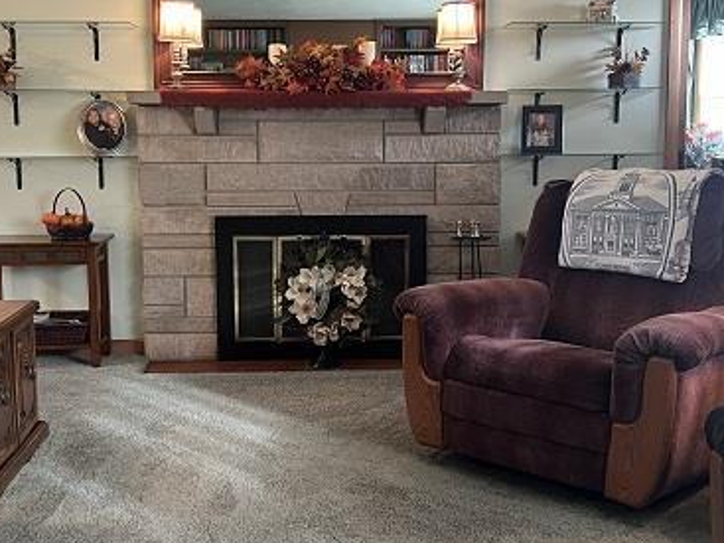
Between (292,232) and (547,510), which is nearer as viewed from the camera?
(547,510)

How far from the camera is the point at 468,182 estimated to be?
427 centimetres

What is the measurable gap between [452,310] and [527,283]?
409 mm

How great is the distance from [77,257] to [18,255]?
10.8 inches

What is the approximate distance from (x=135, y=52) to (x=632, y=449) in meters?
3.02

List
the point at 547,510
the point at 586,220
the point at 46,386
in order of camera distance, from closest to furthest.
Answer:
the point at 547,510, the point at 586,220, the point at 46,386

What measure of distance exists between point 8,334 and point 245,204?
165cm

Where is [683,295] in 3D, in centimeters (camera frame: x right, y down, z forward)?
(110, 8, 295)

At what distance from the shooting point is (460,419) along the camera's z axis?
9.40ft

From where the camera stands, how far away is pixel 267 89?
4.07 metres

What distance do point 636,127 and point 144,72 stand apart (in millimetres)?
2519

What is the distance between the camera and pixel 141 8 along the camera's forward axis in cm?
418

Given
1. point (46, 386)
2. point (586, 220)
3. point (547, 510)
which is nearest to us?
point (547, 510)

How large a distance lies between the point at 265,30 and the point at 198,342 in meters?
1.58

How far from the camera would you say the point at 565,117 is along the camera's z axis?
438 cm

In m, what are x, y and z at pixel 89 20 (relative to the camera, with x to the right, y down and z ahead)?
(-1.35, -1.24, 4.16)

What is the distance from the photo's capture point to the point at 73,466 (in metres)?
2.95

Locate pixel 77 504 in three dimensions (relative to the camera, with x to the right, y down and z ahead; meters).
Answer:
(-0.87, 0.71, 2.66)

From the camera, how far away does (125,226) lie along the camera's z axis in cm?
435

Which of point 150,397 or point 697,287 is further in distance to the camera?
point 150,397

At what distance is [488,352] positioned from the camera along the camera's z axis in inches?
110

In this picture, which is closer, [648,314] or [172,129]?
[648,314]

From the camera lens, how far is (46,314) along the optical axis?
173 inches
